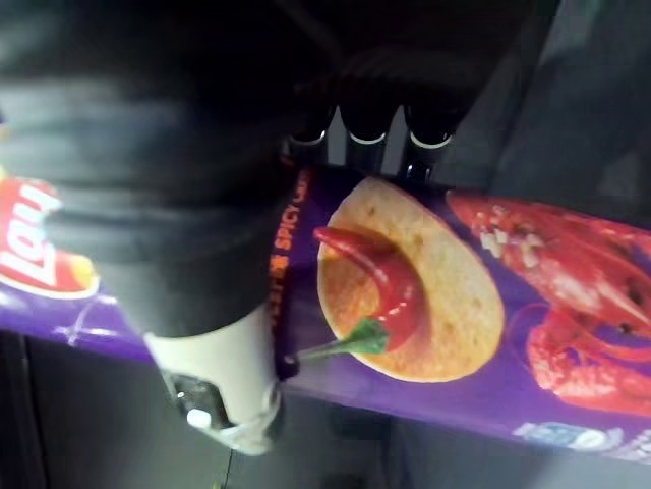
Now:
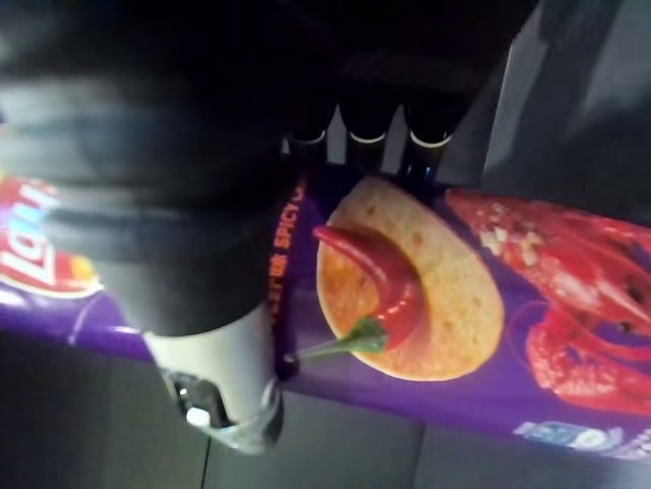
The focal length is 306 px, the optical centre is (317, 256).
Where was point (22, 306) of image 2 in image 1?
moved
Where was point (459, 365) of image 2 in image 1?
moved
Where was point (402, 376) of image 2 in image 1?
moved
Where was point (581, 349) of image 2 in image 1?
moved
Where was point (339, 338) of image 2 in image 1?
moved
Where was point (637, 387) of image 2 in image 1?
moved
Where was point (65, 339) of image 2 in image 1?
on the gripper
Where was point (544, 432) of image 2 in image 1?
on the gripper
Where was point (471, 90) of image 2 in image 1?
on the gripper
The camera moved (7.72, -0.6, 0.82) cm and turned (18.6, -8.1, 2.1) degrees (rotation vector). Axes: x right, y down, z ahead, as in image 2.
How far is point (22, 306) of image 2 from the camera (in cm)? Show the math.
In image 1: it moved, so can't triangulate
Depth by eye ≈ 8.5 cm
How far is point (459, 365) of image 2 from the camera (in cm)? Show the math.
In image 1: it moved, so can't triangulate
Depth by eye ≈ 8.1 cm
